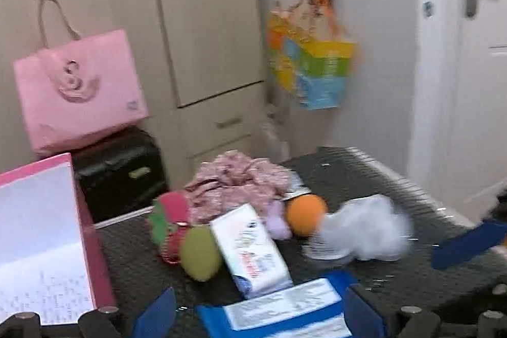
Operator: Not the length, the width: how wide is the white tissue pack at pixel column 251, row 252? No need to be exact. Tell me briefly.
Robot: It measures about 46 mm.
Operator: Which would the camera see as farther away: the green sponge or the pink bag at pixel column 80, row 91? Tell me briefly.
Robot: the pink bag
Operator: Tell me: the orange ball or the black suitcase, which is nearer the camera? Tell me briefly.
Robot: I'd say the orange ball.
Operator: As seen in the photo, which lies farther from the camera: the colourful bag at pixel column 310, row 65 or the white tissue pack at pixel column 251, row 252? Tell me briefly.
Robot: It would be the colourful bag.
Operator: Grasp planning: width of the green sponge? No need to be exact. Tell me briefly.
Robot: 37 mm
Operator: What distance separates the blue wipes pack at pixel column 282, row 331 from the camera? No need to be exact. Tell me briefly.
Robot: I'd estimate 275 mm.
